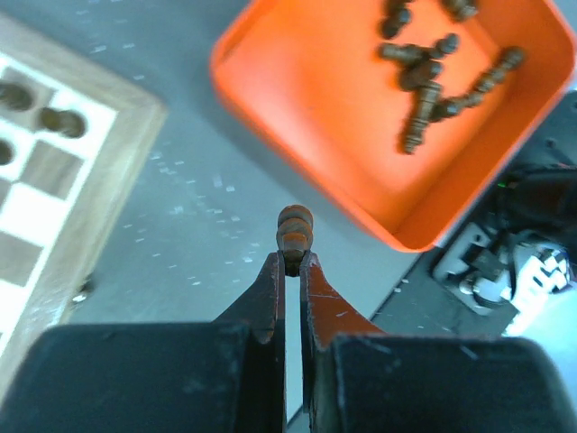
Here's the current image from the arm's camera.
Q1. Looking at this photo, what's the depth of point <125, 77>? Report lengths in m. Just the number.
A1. 0.236

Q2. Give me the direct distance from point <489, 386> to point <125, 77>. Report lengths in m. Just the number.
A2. 0.267

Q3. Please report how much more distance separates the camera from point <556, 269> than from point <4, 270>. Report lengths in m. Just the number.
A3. 0.108

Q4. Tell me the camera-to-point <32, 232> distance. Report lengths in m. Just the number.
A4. 0.216

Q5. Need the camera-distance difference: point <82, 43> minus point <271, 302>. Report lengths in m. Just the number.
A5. 0.136

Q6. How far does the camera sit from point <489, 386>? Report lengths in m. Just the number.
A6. 0.031

